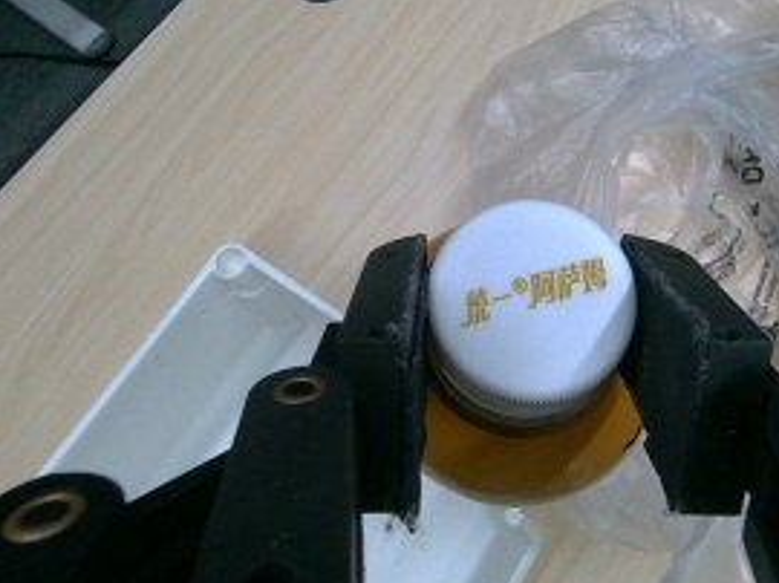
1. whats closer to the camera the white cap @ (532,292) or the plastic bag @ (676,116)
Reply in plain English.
The closer one is the white cap.
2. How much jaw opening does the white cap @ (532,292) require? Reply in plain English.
Probably around 1.2 inches.
